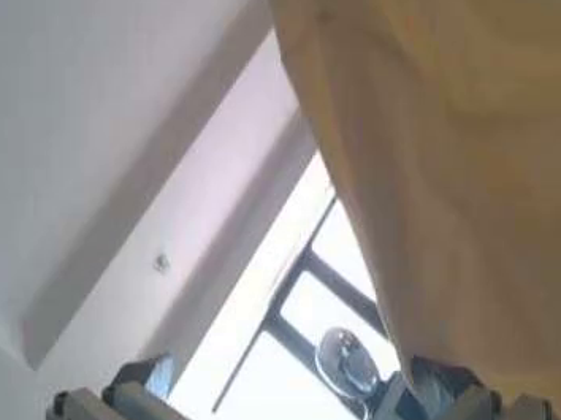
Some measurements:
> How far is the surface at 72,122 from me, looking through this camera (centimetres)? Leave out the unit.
208.8
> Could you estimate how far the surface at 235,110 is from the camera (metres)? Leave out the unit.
2.991
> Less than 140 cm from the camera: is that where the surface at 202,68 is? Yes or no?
No
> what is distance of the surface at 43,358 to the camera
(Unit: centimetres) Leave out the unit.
231.9
